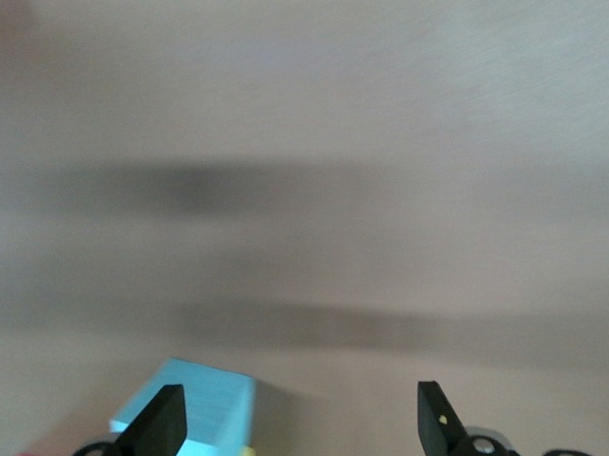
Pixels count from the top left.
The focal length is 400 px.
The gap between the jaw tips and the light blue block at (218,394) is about 100 millimetres.
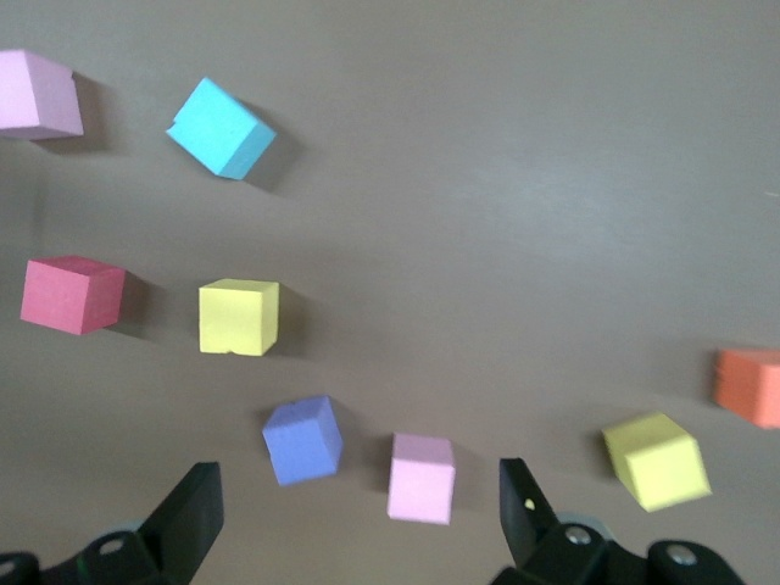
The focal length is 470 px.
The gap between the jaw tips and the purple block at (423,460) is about 310 millimetres.
